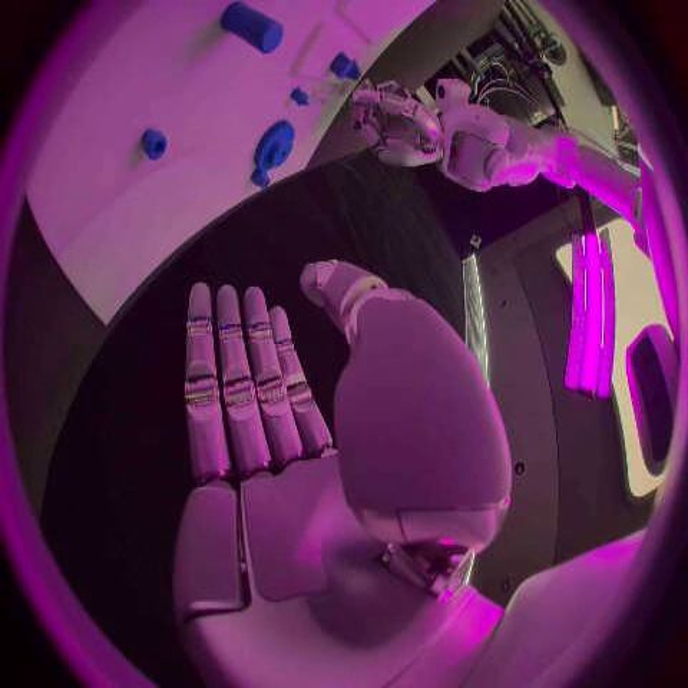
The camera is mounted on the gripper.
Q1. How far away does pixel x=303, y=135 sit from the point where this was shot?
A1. Around 22.7 centimeters.

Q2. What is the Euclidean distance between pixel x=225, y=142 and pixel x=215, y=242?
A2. Around 11.6 centimeters.

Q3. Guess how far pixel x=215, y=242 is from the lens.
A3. Around 21.3 centimeters.

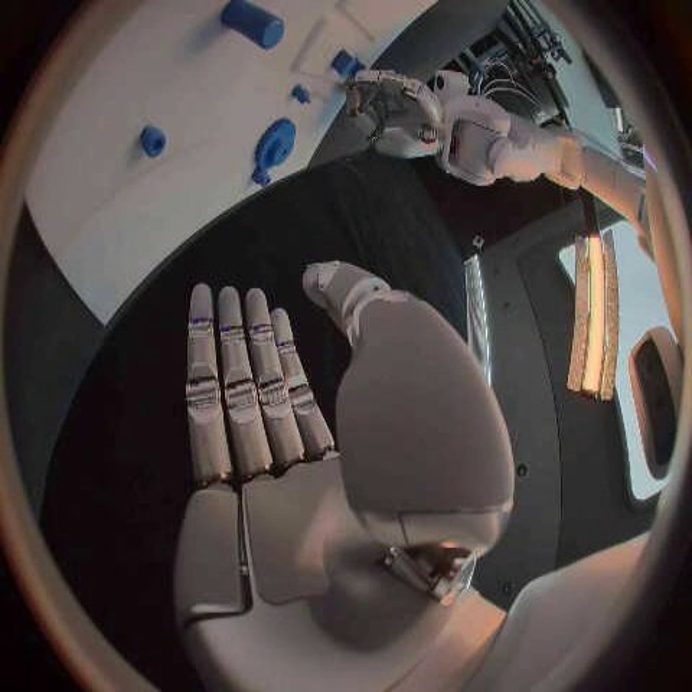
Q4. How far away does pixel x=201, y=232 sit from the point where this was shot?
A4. Around 19.0 centimeters.

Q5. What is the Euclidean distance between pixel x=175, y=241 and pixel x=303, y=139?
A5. Around 22.0 centimeters.

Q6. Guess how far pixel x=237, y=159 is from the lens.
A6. Around 15.5 centimeters.

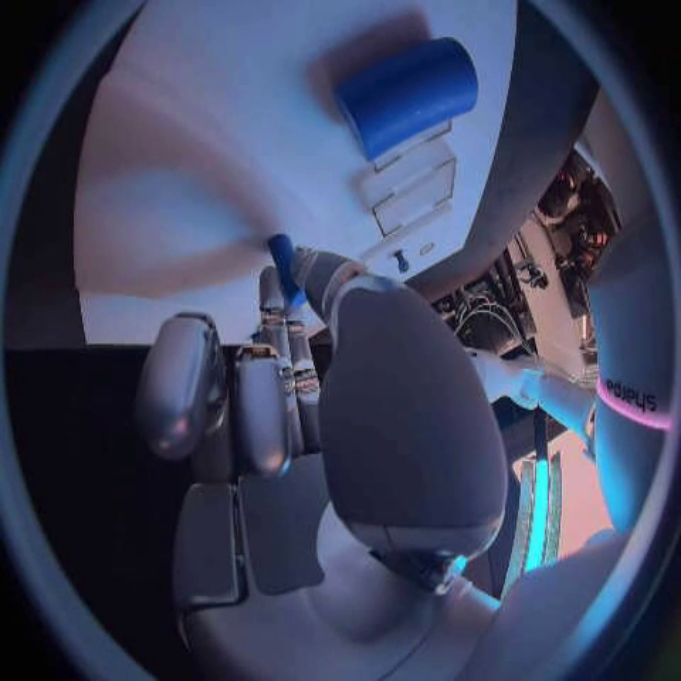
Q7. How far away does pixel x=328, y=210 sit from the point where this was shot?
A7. Around 12.9 centimeters.

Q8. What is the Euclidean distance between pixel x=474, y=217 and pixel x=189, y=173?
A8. Around 31.8 centimeters.

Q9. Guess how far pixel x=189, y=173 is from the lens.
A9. Around 6.3 centimeters.

